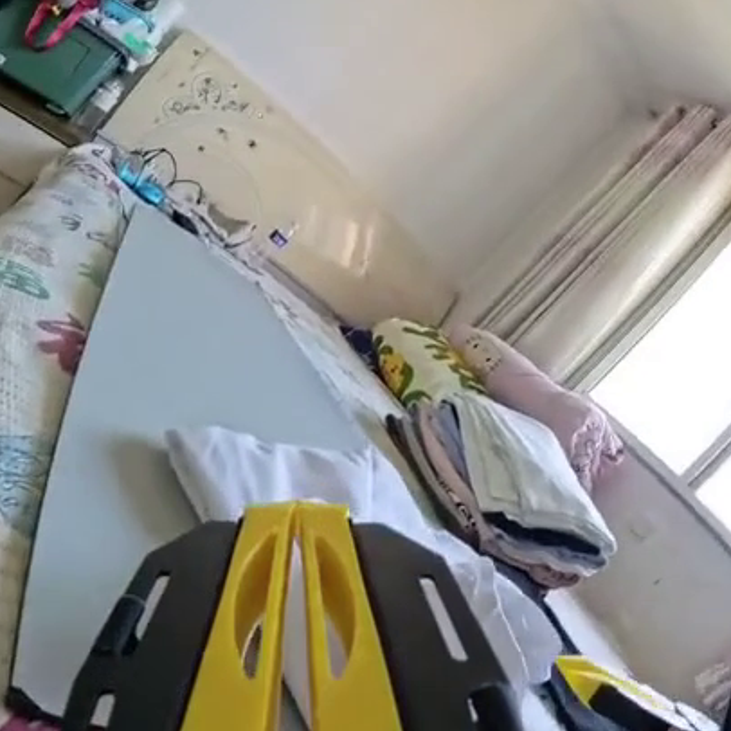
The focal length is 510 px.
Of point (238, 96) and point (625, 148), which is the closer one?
point (238, 96)

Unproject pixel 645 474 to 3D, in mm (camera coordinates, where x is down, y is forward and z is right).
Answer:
(370, 1831, 1120)

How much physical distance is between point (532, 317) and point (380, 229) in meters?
0.85

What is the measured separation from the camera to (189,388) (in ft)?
1.43

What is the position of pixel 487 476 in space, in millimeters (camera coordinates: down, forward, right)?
(186, 866, 216)

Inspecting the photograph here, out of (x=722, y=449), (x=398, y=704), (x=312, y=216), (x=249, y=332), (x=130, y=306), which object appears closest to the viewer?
(x=398, y=704)

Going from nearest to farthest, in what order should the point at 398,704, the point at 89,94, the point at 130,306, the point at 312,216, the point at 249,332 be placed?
the point at 398,704, the point at 130,306, the point at 249,332, the point at 89,94, the point at 312,216

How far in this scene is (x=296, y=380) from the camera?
0.78 metres

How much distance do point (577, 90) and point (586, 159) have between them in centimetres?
40.6

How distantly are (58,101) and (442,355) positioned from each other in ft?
5.47

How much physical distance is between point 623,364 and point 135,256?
7.781 feet

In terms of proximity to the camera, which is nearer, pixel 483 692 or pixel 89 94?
pixel 483 692

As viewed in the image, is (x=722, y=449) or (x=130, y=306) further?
(x=722, y=449)

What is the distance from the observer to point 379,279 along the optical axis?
8.725ft

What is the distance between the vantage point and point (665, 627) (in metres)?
1.44

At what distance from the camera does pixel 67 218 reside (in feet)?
2.35

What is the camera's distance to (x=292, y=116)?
211.6 cm

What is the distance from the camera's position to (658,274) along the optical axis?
240.2 cm

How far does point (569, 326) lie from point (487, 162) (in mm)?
961

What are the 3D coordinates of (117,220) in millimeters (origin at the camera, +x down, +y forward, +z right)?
(-318, 955, -488)

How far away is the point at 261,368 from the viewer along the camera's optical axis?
69.3 centimetres

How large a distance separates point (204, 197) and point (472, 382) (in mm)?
1145

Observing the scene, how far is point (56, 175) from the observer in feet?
3.55
